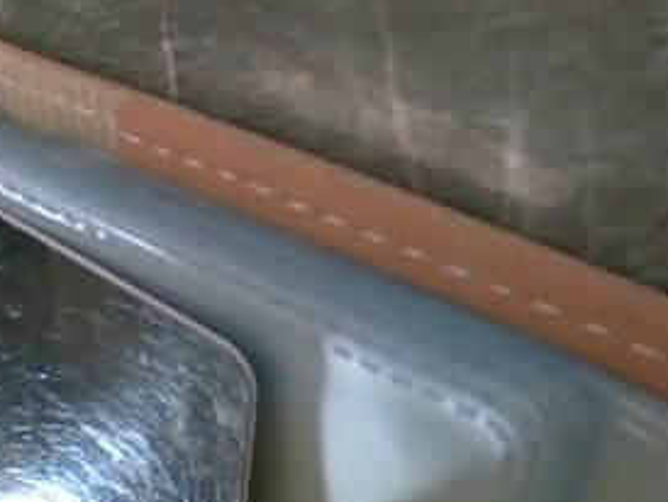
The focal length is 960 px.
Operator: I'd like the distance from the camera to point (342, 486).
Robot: around 2.7 inches
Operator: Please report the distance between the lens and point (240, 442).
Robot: around 2.8 inches
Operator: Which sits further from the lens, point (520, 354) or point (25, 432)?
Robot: point (25, 432)
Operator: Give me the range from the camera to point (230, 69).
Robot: around 2.7 inches
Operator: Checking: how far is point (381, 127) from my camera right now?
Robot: around 2.5 inches
